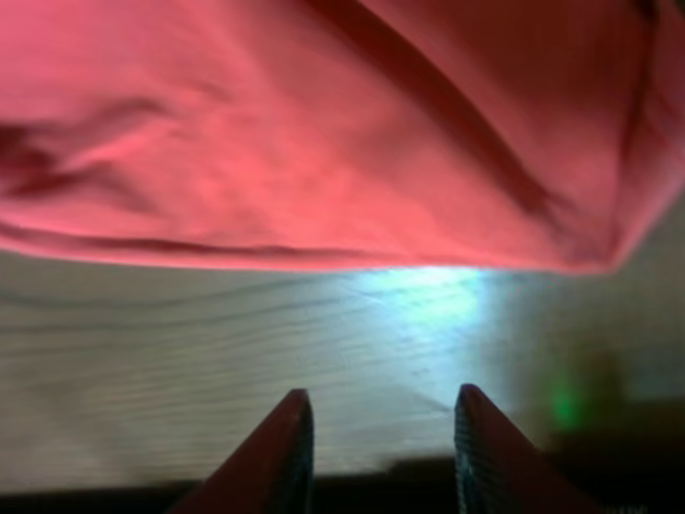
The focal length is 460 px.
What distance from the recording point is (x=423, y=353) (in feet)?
0.629

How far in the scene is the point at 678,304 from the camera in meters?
0.155

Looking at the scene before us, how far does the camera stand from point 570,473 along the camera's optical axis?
8.23 inches

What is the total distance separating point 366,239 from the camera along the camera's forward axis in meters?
0.148

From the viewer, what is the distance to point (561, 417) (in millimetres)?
193

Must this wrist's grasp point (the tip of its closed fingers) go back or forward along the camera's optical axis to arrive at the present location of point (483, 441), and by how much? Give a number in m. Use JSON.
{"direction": "back", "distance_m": 0.024}

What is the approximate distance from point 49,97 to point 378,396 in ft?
0.568

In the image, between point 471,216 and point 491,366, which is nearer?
point 471,216

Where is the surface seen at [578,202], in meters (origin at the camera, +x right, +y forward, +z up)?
(0.070, 0.130, 0.016)

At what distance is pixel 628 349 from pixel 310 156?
0.139 m

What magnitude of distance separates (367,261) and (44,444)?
25.6 cm

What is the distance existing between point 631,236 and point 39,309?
25.0 centimetres

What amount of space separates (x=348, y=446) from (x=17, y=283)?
17.3 cm

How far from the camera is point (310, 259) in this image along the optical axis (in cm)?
15.7

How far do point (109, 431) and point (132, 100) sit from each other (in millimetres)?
198

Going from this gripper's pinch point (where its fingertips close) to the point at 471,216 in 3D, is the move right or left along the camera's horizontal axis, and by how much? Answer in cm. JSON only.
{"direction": "right", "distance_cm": 3.0}

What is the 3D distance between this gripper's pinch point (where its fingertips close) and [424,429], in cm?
13.2

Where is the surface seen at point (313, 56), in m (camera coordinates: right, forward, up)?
(-0.008, 0.125, 0.054)

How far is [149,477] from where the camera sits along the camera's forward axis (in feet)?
0.939

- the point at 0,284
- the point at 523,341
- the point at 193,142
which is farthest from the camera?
the point at 0,284

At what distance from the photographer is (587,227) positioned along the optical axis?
0.131 metres

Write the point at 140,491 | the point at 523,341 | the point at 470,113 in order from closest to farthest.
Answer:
the point at 470,113 → the point at 523,341 → the point at 140,491

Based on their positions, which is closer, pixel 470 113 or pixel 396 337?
pixel 470 113

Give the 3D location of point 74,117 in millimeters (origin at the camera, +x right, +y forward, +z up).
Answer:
(-94, 171, 49)

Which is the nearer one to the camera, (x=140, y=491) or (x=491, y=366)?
(x=491, y=366)

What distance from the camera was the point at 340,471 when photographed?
244 mm

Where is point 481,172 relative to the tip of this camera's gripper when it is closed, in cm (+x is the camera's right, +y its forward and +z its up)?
(3.2, 3.3, 5.8)
